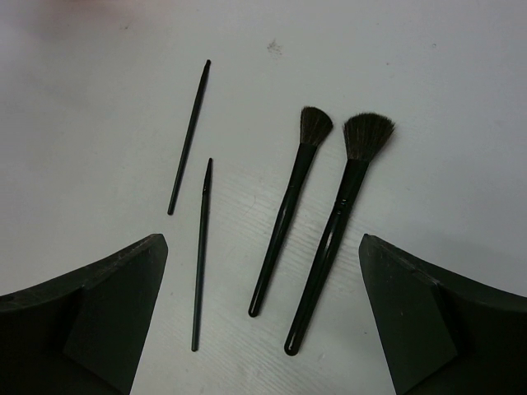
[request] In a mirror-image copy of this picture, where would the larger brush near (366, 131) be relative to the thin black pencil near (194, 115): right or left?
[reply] Left
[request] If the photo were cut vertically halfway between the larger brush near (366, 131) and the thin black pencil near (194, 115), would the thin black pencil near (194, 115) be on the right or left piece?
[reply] Left
